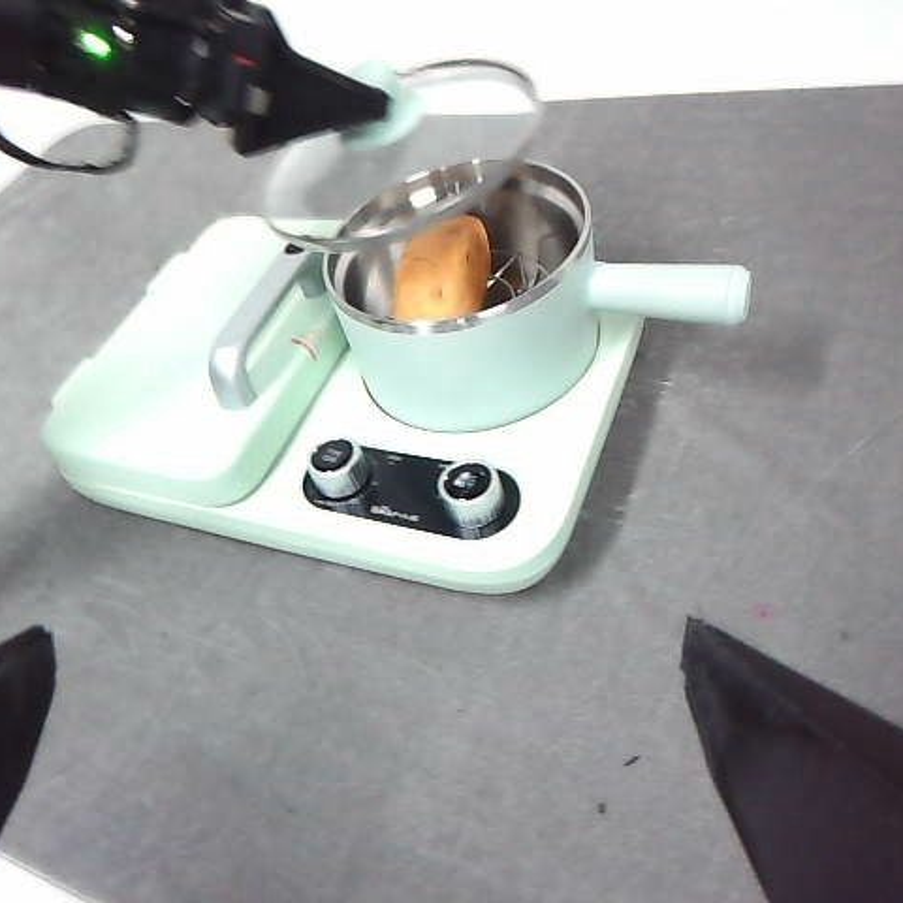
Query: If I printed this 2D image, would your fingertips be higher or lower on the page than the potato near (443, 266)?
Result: lower
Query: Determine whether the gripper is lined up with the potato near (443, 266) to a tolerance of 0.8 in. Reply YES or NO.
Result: NO
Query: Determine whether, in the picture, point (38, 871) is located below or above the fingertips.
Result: below
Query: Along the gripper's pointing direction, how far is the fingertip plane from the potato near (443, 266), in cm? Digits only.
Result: 39.0
